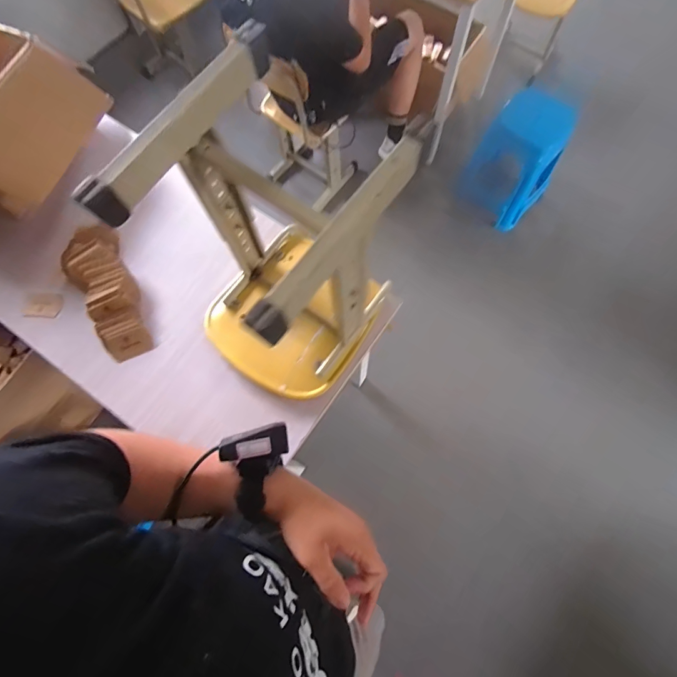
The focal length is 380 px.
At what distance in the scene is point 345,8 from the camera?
125.1 centimetres

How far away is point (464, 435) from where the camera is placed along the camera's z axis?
2.159m

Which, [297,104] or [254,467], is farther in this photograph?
[297,104]

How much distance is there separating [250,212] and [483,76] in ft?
6.479

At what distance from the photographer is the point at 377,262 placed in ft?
8.090

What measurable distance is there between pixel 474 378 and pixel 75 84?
2177 mm

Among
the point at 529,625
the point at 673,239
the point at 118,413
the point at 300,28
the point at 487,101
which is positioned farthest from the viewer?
the point at 487,101

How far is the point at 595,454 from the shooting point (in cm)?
170.1

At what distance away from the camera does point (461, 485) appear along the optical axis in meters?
2.048

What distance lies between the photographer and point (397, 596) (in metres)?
1.986

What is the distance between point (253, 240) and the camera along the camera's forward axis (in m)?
0.886

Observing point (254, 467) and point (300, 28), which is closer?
point (254, 467)

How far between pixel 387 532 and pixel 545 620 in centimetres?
82.6

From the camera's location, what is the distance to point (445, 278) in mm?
2164

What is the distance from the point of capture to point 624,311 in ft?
6.219

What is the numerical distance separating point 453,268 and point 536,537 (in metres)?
1.395

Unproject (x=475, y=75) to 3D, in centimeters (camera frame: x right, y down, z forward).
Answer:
(74.5, -142.3, 207.4)

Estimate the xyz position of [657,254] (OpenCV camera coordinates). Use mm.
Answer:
(1612, -422, 1871)

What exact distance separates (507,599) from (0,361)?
2.305m

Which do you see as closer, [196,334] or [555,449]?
[196,334]

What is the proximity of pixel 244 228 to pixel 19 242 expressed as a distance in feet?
2.386

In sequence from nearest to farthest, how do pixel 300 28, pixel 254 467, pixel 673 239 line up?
pixel 254 467
pixel 300 28
pixel 673 239

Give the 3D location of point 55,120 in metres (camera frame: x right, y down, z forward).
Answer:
(-0.968, -0.746, 1.371)
